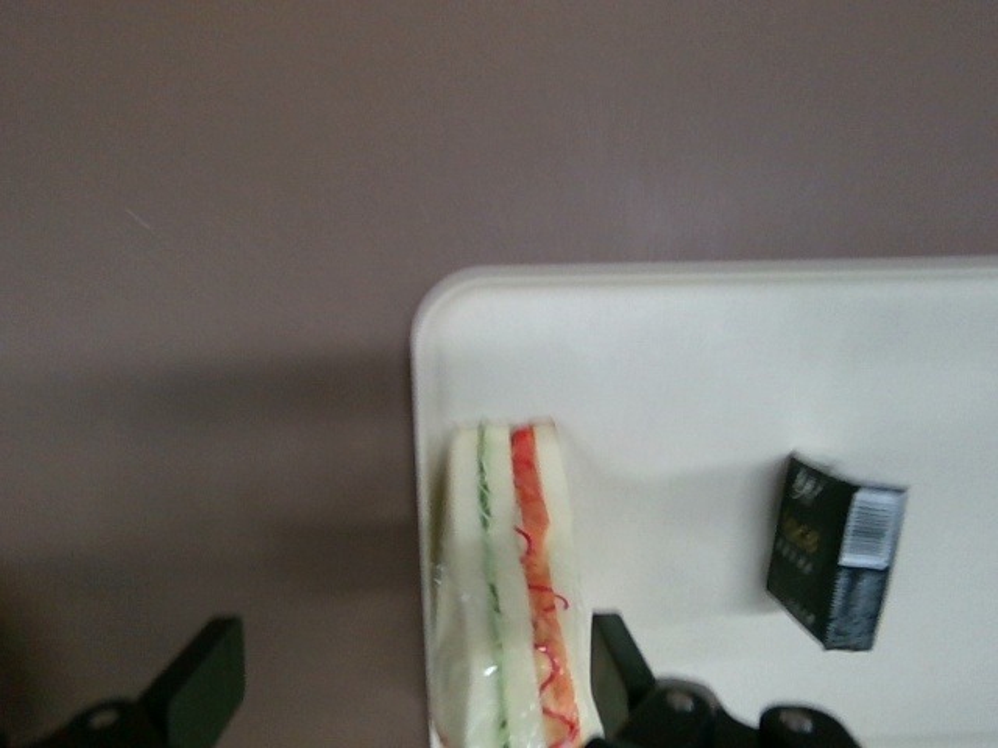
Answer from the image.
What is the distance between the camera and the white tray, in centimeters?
29.3
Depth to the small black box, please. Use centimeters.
24.4
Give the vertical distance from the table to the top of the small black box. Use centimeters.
6.7
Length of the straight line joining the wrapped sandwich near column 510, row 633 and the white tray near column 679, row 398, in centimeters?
14.1
